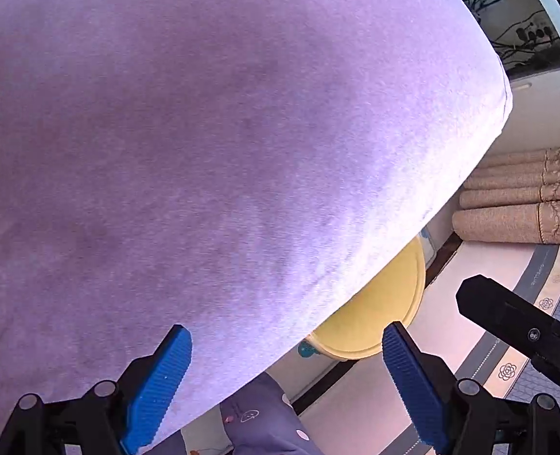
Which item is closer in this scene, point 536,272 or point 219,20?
point 219,20

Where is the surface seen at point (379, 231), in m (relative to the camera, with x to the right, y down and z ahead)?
(0.073, 0.002, 0.212)

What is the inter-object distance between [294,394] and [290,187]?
2.442 ft

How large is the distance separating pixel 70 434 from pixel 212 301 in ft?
0.39

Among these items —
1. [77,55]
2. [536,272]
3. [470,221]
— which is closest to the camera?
[77,55]

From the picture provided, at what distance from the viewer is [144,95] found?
5.99 inches

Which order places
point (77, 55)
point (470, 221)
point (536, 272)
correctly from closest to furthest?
point (77, 55)
point (536, 272)
point (470, 221)

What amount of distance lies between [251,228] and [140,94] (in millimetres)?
106

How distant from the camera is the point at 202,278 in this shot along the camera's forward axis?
0.543 ft

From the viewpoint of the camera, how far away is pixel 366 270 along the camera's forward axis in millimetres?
220

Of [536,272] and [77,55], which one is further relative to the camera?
[536,272]

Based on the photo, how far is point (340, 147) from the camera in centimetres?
18.5

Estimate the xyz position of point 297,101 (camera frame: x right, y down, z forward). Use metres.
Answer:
(0.011, -0.078, 0.175)

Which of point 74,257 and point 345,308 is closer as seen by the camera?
point 74,257

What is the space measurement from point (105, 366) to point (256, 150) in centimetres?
16.5

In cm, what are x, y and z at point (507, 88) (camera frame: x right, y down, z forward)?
(33.1, -21.5, 31.0)

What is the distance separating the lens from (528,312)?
0.13 m

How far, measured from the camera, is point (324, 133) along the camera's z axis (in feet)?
0.59

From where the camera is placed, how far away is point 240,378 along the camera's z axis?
0.622 ft

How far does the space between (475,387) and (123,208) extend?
17.2 cm

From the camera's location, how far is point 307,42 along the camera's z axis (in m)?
0.18

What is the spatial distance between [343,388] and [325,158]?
2.361 feet

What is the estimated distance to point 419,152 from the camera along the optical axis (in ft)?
0.70
